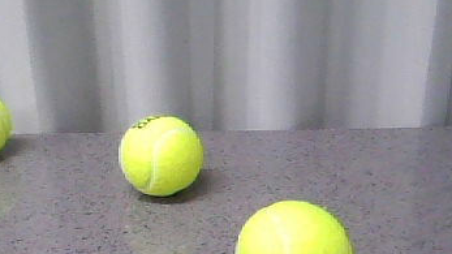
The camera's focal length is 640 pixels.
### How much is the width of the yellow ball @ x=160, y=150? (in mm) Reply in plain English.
My estimate is 68 millimeters.

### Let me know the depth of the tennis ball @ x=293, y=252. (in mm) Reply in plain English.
Its depth is about 352 millimeters.

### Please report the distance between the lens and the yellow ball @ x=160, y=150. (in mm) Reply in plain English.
502 millimeters.

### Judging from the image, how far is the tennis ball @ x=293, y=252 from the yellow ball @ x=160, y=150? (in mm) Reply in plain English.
I get 180 millimeters.

